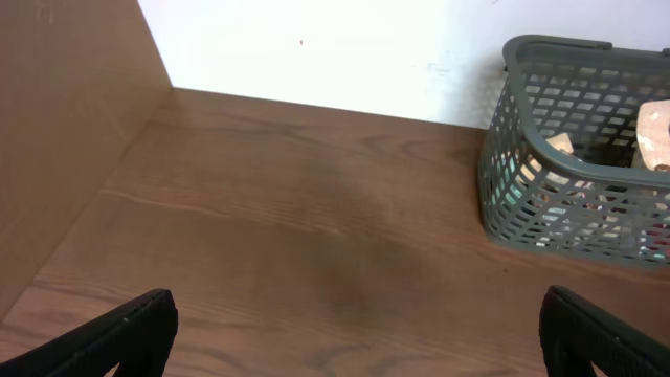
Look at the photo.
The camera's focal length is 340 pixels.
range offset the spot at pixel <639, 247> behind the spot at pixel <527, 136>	13.7 centimetres
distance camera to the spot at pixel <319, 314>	55.2 centimetres
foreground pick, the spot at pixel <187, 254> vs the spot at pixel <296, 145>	The spot at pixel <187, 254>
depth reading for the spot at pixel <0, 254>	52.1 centimetres
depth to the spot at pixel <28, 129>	53.2 centimetres
